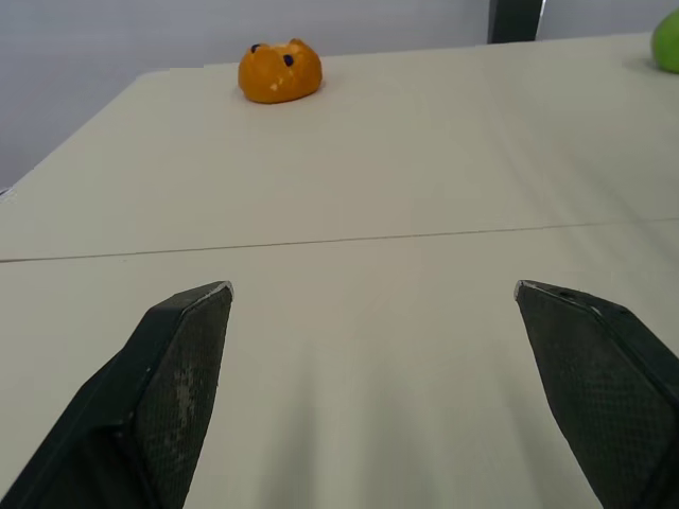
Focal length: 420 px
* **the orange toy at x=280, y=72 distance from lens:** 39.8 cm
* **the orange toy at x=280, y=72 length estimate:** 8.5 cm
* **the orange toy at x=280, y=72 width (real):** 5.5 cm
